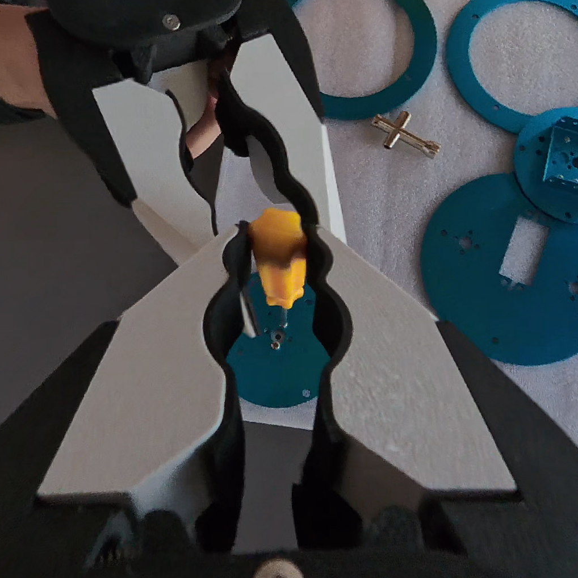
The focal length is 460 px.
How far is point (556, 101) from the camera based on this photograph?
0.301 metres

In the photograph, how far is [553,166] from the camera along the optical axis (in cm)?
28.7

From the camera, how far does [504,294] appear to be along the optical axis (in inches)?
10.91

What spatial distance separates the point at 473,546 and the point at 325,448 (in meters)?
0.025

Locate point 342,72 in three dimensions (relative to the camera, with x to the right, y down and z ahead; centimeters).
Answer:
(3.5, -14.6, 30.2)

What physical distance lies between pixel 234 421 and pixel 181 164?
10.8cm

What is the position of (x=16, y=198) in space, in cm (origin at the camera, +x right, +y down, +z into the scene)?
(-17.3, -5.8, 28.6)

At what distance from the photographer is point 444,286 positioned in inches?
10.89

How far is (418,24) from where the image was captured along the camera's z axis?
30.6 centimetres

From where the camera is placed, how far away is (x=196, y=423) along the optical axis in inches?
2.92

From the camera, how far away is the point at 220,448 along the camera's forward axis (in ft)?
0.237

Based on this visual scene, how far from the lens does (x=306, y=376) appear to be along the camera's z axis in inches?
10.35

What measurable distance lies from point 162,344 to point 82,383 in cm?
1.6

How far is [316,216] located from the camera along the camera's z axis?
6.67 inches

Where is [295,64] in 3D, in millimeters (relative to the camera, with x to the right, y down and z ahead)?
(2, -87, 173)
